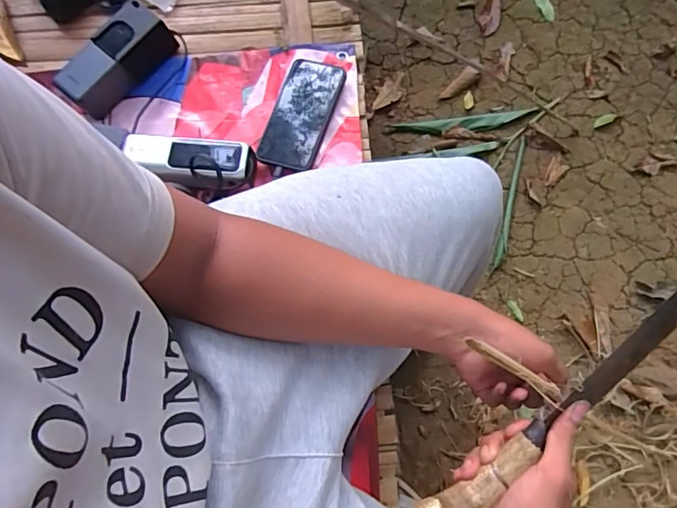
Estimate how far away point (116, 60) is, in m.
0.626
